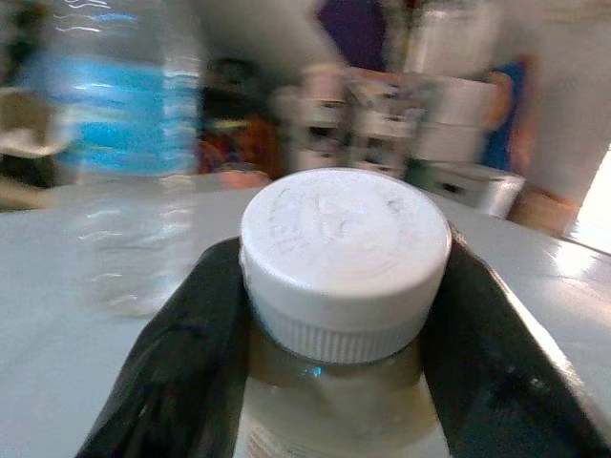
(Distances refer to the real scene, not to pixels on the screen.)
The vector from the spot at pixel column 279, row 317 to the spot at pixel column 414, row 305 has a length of 2.1 cm.
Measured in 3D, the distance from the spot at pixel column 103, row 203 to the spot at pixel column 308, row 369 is 18.2 cm.
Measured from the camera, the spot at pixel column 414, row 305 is 5.9 cm away.
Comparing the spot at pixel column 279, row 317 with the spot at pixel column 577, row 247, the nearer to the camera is the spot at pixel column 279, row 317.
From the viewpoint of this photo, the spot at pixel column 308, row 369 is 6.7 cm away.
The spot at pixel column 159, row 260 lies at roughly 21.9 cm from the camera.
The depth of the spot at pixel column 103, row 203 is 20.8 cm.
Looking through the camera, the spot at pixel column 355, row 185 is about 7.7 cm away.
